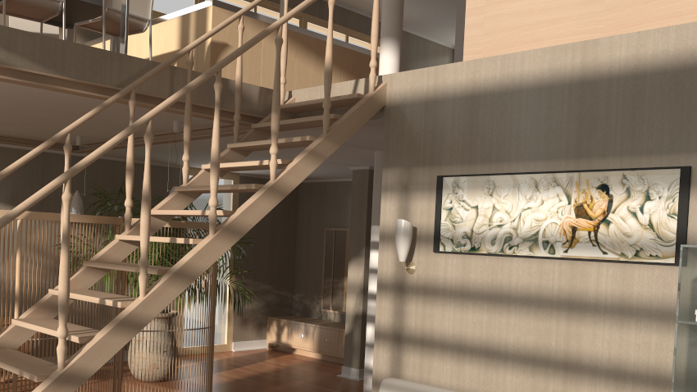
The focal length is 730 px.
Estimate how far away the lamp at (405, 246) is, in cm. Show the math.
Edge pixels: (404, 219), (407, 273)
True size ≈ 34.9 cm
Size in the image = √((407 − 404)² + (273 − 219)²) = 54 px
Depth = focal length × true size / size in the image = 730 × 34.9 / 54 = 471.8 cm
